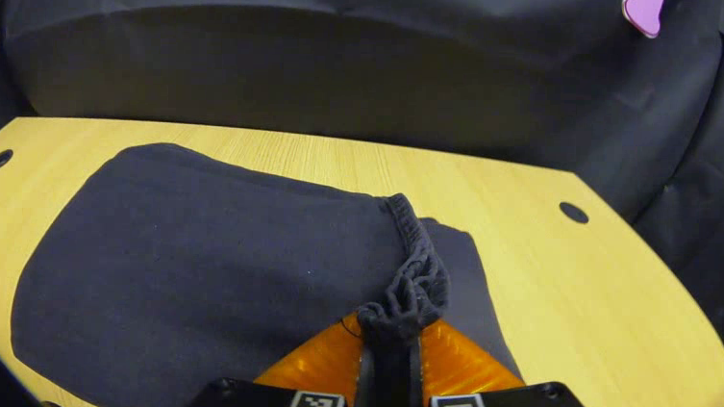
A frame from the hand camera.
Query: Are the camera and the pale wood-grain table at pixel (589, 300) separated by more than 0.4 metres? Reply YES or NO.
Result: NO
Query: Is the camera closer to pixel (534, 394) than to pixel (521, 307)? Reply YES or NO.
Result: YES
Query: From where this photo was taken, how far away is pixel (435, 396) in meters? Tell me briefly.
Result: Around 0.071 metres.
Query: How far is pixel (489, 12) from me, looking through this camera in meters? Tell me briefly.
Result: Maybe 0.271 metres.
Query: So how far away from us is pixel (477, 215) in this picture in meters? Tell me briefly.
Result: It's roughly 0.319 metres from the lens.
Query: Now find how far the pale wood-grain table at pixel (589, 300) is from pixel (489, 12). Give it in meters. Tell me briefly.
Result: approx 0.382 metres
Query: Roughly how far is pixel (391, 59) from pixel (497, 406) in the actual scene in meters? Tell me briefly.
Result: It comes to 0.363 metres.
